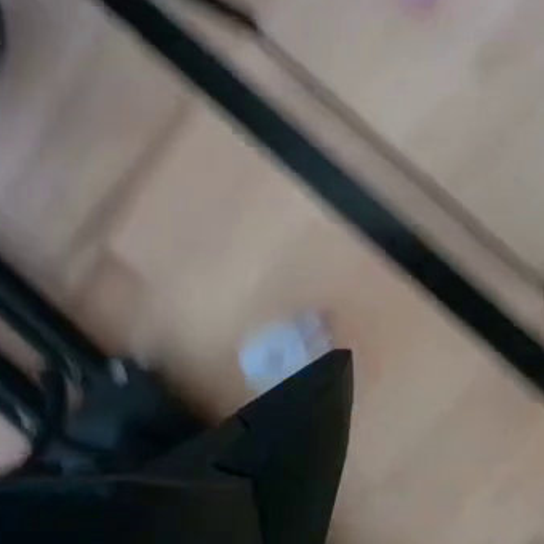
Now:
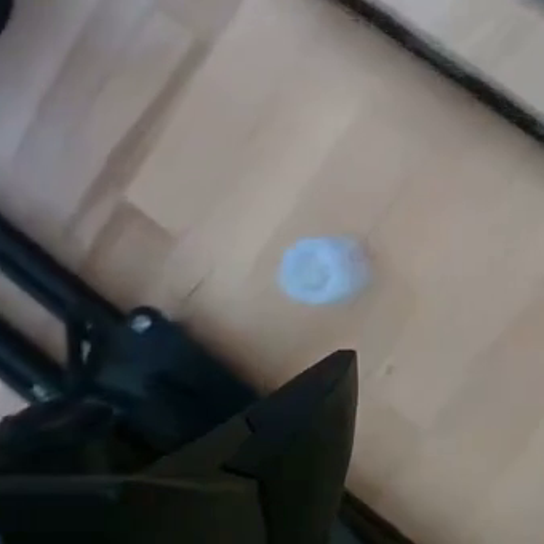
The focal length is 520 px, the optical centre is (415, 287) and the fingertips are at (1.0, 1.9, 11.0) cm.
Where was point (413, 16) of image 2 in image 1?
[387, 129]
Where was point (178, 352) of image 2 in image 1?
[149, 399]
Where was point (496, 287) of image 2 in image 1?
[450, 365]
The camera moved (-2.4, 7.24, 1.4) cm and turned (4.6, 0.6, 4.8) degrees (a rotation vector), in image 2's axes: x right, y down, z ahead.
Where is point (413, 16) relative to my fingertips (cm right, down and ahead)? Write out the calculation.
In image 1: (387, 129)
Lens distortion: small
Corrected for the turn = (387, 129) rotated by (-4.6, -0.6, -4.8) degrees = (371, 177)
Parallax in y = 177 - 16 = 161 px
Pixels from centre = 177 - 287 = -110 px
Depth = (focal length × move down - pixels from centre × move ahead) / parallax = (520 × 7.24 - (-110) × 1.4) / 161 = (3764.8 - (-154)) / 161 = 3918.8 / 161 = 24.3 cm
Right of the camera = (x - centre x) × depth / focal length = (413 - 415) × 24.3 / 520 = -0.1 cm
Down from the camera = (y - centre y) × depth / focal length = (16 - 287) × 24.3 / 520 = -12.7 cm
Offset = (right, down, depth) - fingertips = (-0.1, -12.7, 24.3) - (1.0, 1.9, 11.0) = (-1.1, -14.6, 13.3) cm
Between the fingers? no
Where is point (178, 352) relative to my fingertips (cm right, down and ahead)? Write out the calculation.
In image 1: (149, 399)
Lens distortion: small
Corrected for the turn = (149, 399) rotated by (-4.6, -0.6, -4.8) degrees = (148, 467)
Parallax in y = 467 - 352 = 115 px
Pixels from centre = 467 - 287 = 180 px
Depth = (focal length × move down - pixels from centre × move ahead) / parallax = (520 × 7.24 - 180 × 1.4) / 115 = (3764.8 - 252) / 115 = 3512.8 / 115 = 30.5 cm
Right of the camera = (x - centre x) × depth / focal length = (178 - 415) × 30.5 / 520 = -13.9 cm
Down from the camera = (y - centre y) × depth / focal length = (352 - 287) × 30.5 / 520 = 3.8 cm
Offset = (right, down, depth) - fingertips = (-13.9, 3.8, 30.5) - (1.0, 1.9, 11.0) = (-14.9, 1.9, 19.5) cm
Between the fingers? no
